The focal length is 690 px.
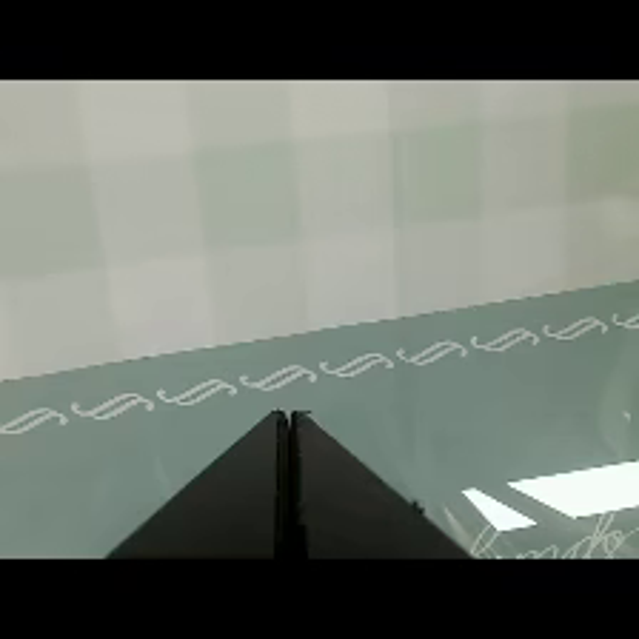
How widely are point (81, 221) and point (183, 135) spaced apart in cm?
5.2

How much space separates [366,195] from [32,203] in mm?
132

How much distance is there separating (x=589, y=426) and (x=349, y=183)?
0.172 m

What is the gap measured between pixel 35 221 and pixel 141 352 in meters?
0.066

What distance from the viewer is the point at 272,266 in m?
0.285

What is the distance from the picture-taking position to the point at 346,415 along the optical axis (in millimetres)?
310

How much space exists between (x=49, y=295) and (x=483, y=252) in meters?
0.184

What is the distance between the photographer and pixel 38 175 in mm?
258

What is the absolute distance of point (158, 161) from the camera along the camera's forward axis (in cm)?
26.5

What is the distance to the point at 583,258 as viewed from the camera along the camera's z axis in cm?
31.4

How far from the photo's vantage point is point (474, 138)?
289 millimetres

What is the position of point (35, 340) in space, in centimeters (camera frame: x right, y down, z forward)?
(-10.4, 0.4, 27.3)

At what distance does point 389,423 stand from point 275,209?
0.366 feet

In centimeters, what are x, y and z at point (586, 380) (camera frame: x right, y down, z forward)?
(14.0, 2.4, 33.2)

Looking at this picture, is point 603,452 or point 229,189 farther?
point 603,452

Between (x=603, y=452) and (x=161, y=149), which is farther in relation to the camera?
(x=603, y=452)

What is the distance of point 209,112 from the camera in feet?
0.868

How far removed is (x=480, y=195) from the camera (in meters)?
0.296

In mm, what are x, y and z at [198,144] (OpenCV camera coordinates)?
(-39, -73, 267)

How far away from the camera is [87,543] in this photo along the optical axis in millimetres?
300

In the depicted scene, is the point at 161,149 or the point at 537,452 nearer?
the point at 161,149
